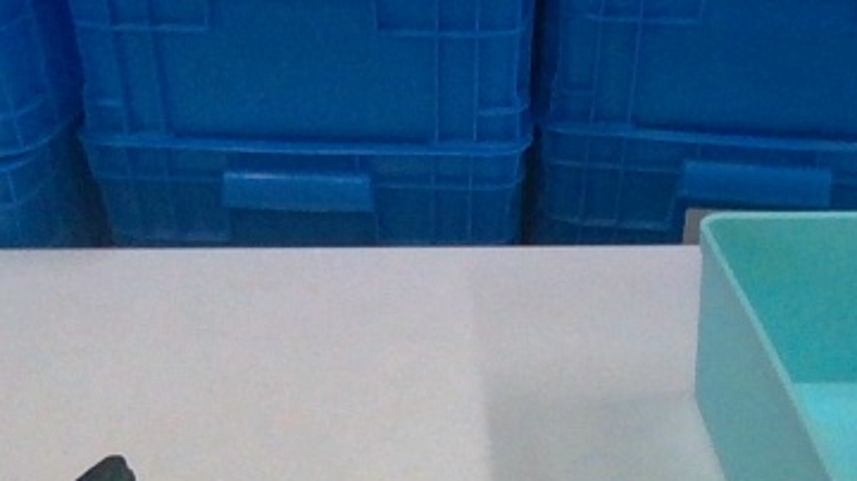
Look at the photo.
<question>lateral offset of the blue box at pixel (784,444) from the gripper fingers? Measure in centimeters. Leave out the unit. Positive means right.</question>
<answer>11.1</answer>
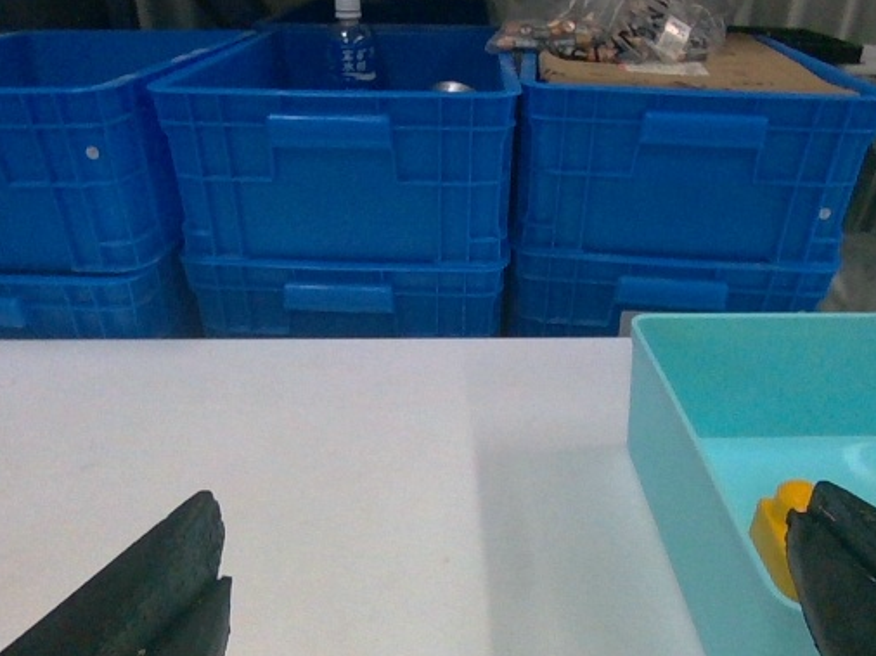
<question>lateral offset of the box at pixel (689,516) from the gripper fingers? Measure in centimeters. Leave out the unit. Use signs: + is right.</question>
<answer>11.3</answer>
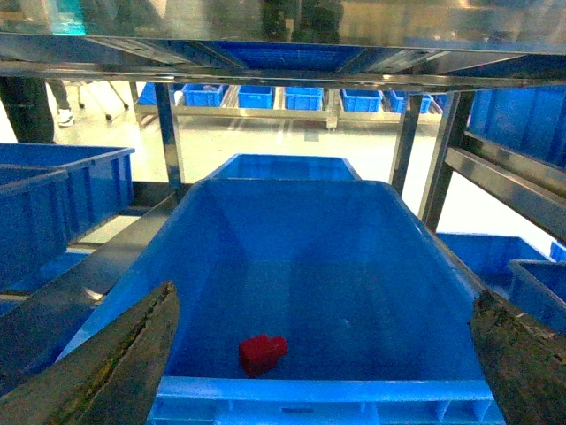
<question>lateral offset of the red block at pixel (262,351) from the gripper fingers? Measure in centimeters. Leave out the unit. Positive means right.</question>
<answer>-4.3</answer>
